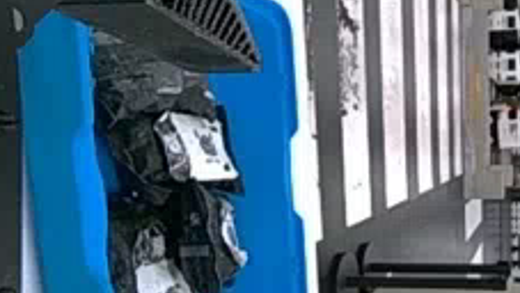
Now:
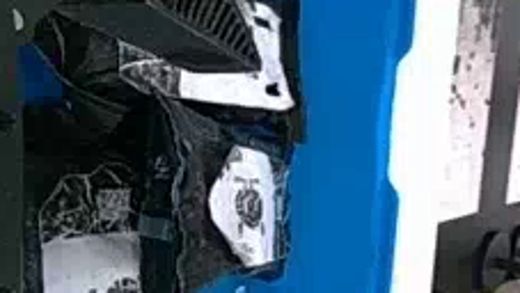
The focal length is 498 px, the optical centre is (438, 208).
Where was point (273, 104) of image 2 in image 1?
[228, 175]
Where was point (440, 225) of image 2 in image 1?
hidden
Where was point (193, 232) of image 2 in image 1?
[217, 250]
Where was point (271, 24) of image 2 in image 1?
[217, 127]
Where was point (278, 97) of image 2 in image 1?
[229, 171]
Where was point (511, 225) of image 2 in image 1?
[356, 245]
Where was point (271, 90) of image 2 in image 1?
[226, 168]
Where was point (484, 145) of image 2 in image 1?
[318, 176]
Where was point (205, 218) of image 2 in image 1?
[220, 242]
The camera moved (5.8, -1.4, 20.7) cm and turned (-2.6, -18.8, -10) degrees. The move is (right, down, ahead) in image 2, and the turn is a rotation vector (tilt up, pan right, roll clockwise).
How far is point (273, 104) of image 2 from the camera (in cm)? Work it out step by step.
Match in image 1: (228, 175)
Lens distortion: small
Corrected for the turn = (228, 175) rotated by (2.6, 18.8, 10) degrees = (411, 136)
Parallax in x = 411 - 273 = 138 px
Pixels from centre = 411 - 438 = -27 px
Depth = (focal length * move right - pixels from centre * move ahead) / parallax = (498 * 5.8 - (-27) * 20.7) / 138 = (2888.4 - (-558.9)) / 138 = 3447.3 / 138 = 25.0 cm
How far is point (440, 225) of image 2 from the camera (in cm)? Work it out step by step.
Match in image 1: hidden, so can't triangulate
Depth by eye ~ 206.7 cm
